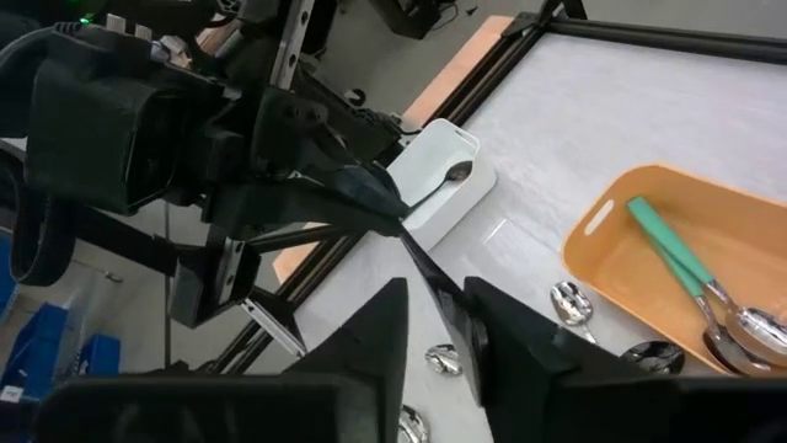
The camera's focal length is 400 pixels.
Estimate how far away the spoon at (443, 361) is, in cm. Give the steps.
Physical span ≈ 4.1 cm
Edges: (438, 345), (448, 375)
Span in the image = √((448 − 438)² + (375 − 345)²) = 32 px
Depth = focal length × physical span ÷ span in the image = 400 × 4.1 ÷ 32 = 51.2 cm
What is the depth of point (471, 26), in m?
2.522
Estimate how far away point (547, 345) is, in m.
0.067
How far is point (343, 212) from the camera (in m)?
0.195
